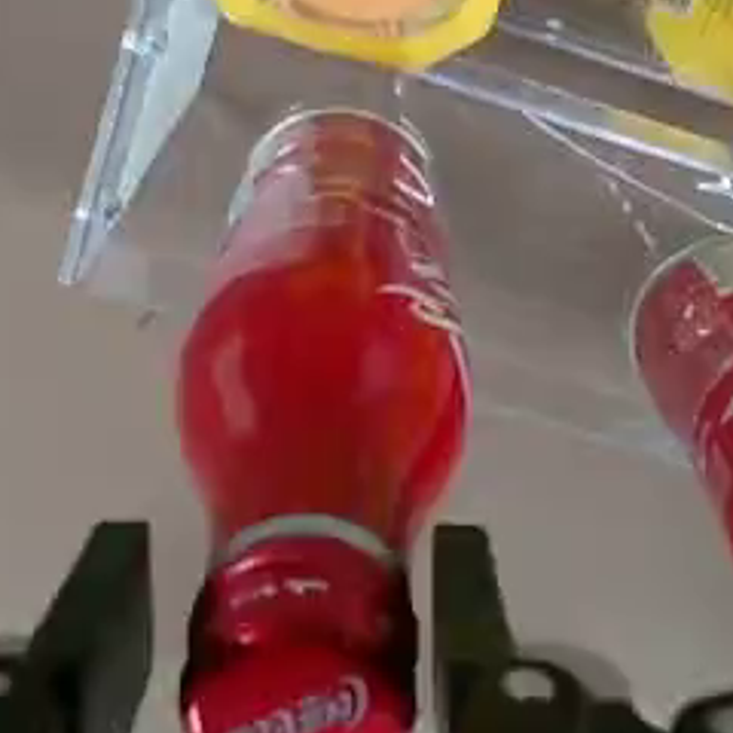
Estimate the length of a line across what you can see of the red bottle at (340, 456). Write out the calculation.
True size: about 4.1 cm
Edge pixels: (187, 456), (459, 456)
Size in the image = 459 - 187 = 272 px
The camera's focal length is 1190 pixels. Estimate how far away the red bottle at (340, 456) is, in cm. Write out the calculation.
Depth = focal length * true size / size in the image = 1190 * 4.1 / 272 = 17.9 cm
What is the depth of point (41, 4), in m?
0.484
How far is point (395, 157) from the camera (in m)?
0.281
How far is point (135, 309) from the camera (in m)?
0.526
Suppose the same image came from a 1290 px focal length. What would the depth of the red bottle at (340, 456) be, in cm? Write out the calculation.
Depth = focal length * true size / size in the image = 1290 * 4.1 / 272 = 19.4 cm
